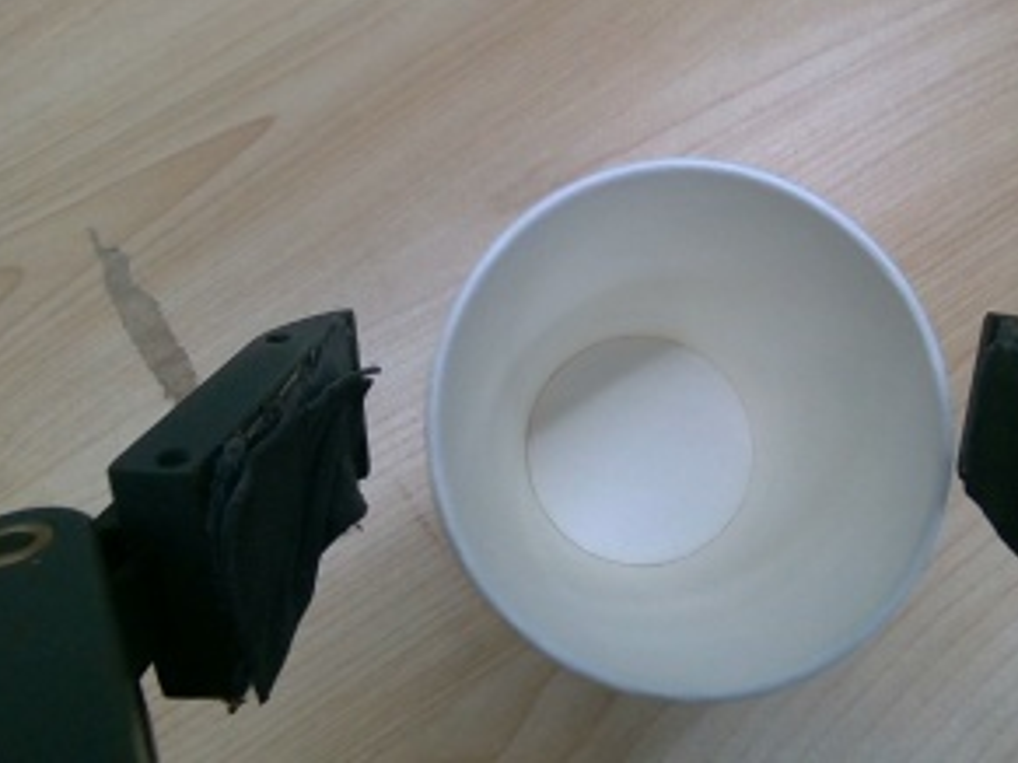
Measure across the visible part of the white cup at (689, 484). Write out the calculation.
Actual span ≈ 7.2 cm
Opposite edges: (689, 162), (689, 698)
Span in pixels = 698 − 162 = 536 px
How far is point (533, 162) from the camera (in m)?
0.195
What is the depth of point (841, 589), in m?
0.109
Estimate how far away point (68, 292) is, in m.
0.186
